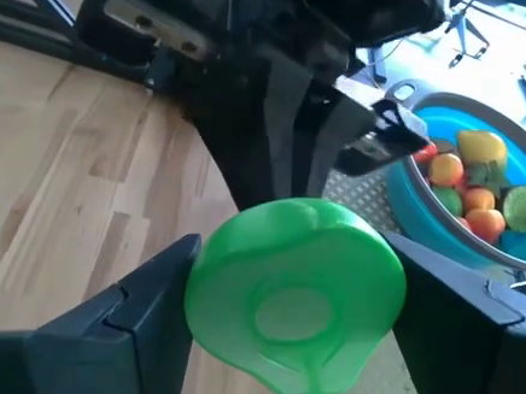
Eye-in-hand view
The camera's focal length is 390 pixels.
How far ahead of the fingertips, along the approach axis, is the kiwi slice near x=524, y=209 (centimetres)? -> 25.3
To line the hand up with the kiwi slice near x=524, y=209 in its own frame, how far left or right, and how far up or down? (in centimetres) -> 25.3 to the right, then 10.7 down
